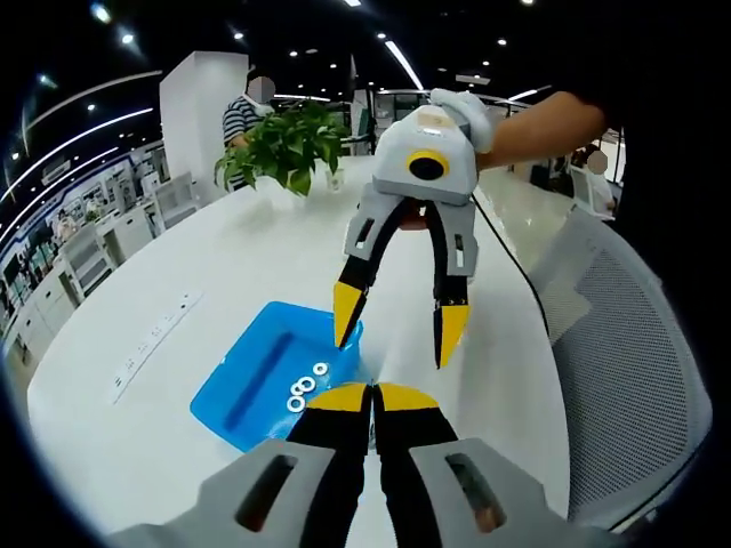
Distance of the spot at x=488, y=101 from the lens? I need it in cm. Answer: It's about 429.5 cm away.
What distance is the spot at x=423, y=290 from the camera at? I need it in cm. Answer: The depth is 36.3 cm.
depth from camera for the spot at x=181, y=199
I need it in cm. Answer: The depth is 188.4 cm.
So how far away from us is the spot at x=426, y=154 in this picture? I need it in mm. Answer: It's roughly 131 mm from the lens.
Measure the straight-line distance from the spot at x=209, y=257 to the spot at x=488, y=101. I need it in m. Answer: It's about 6.604 m.
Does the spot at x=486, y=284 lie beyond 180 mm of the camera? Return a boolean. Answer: true
